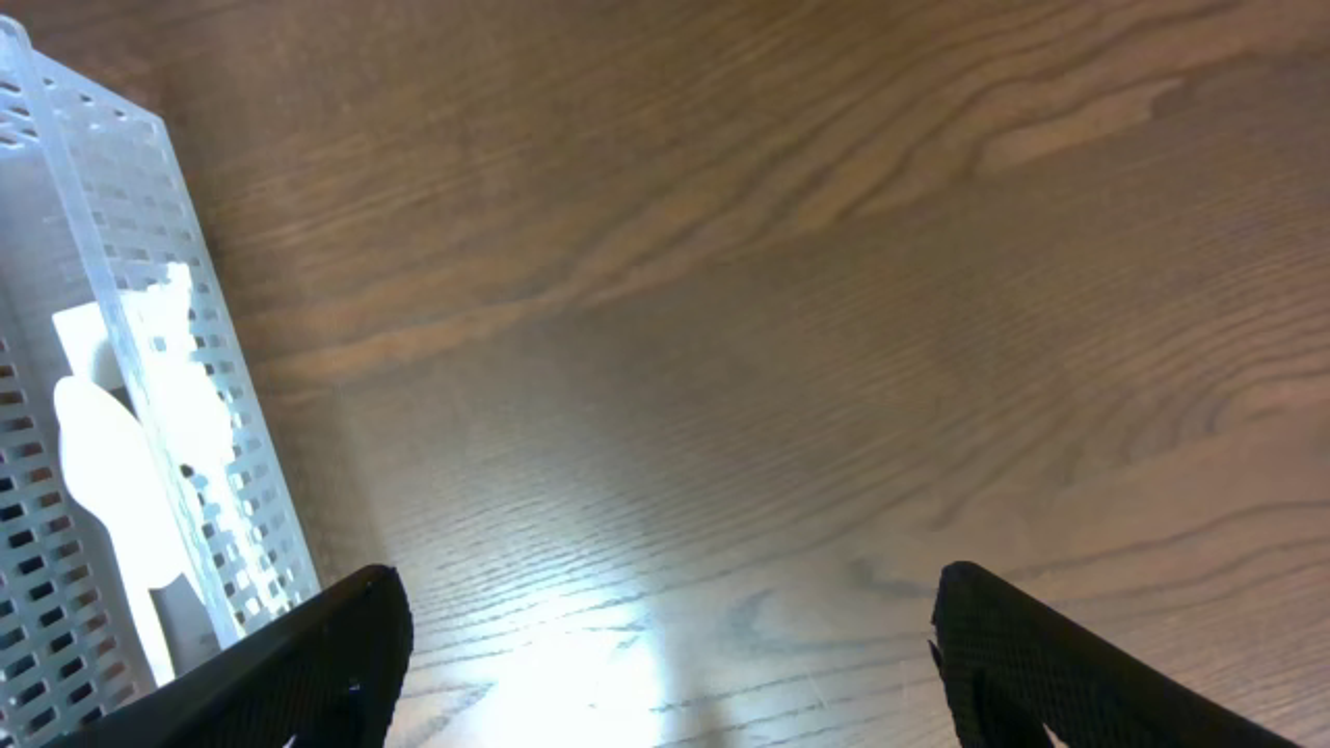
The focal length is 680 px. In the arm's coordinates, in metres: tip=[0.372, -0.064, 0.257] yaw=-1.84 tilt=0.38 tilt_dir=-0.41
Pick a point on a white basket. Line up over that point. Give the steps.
White basket: at (98, 225)
Where the gripper would land: (634, 408)
Error right in the image: about -0.219 m
Error up in the image: about 0.084 m
Image right, in the arm's axes = (cos(yaw), sin(yaw)) = (cos(-1.84), sin(-1.84)) = (-0.266, -0.964)
Image up, in the arm's axes = (-sin(yaw), cos(yaw)) = (0.964, -0.266)
Move = error right * image right + error up * image up = -0.219 * (-0.266, -0.964) + 0.084 * (0.964, -0.266) = (0.139, 0.189) m
Goal = tip + move = (0.372, -0.064) + (0.139, 0.189) = (0.511, 0.125) m
Distance to move = sqrt(0.139^2 + 0.189^2) = 0.235 m
Lined up before the move (within 0.02 m)? 0.235 >= 0.02, so no
